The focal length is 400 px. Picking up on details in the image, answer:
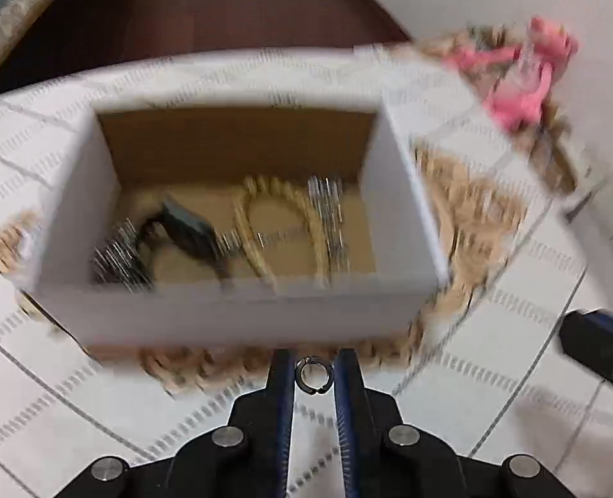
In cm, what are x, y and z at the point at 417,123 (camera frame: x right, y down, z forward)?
(9.8, -11.2, 32.6)

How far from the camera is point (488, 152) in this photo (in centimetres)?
31.9

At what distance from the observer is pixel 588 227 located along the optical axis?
0.648 m

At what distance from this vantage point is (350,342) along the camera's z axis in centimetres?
21.0

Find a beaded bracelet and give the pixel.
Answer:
(273, 219)

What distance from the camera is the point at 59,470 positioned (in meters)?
0.149

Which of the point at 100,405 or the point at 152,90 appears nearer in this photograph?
the point at 100,405

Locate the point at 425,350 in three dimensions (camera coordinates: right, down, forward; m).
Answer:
(0.068, 0.058, 0.212)

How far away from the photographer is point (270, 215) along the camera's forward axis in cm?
24.9

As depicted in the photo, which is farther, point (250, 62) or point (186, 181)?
point (250, 62)

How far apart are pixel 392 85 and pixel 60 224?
0.316 m

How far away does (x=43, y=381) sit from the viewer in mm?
173

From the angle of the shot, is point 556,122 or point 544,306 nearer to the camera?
point 544,306

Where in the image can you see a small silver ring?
(315,375)

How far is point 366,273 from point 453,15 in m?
1.082

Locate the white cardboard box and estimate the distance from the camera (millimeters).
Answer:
(238, 315), 163 millimeters

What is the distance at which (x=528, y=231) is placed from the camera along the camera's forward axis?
10.74 inches

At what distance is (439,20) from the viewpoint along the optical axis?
1029 mm

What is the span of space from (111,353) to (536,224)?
314mm

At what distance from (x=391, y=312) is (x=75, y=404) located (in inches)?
6.70
